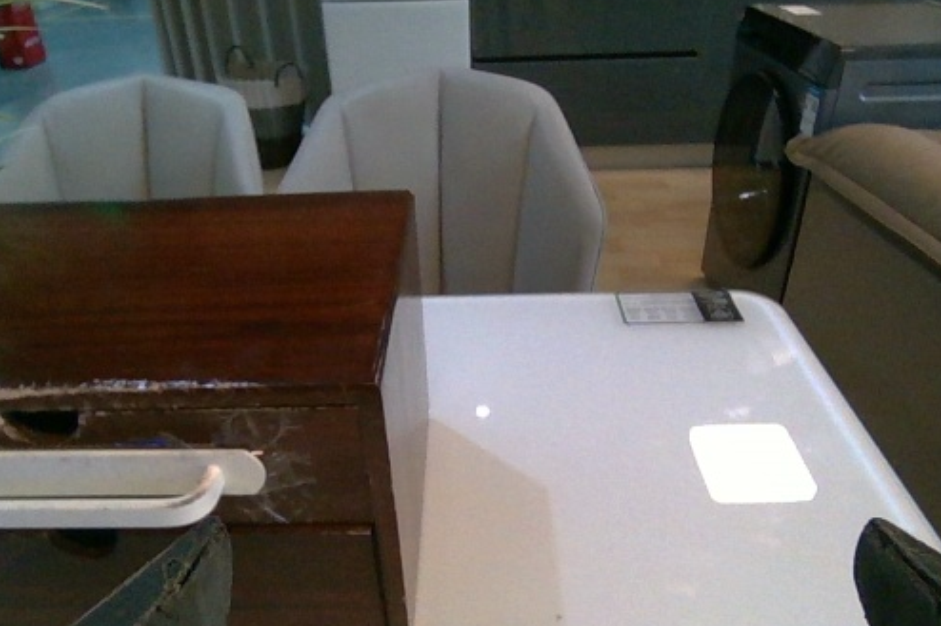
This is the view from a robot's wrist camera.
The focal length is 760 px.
How far is the box near (136, 299) from the end effector fingertips in millimetres? Roughly is fine. Reply in plain English.
The box near (136, 299) sits 417 mm from the gripper's fingertips.
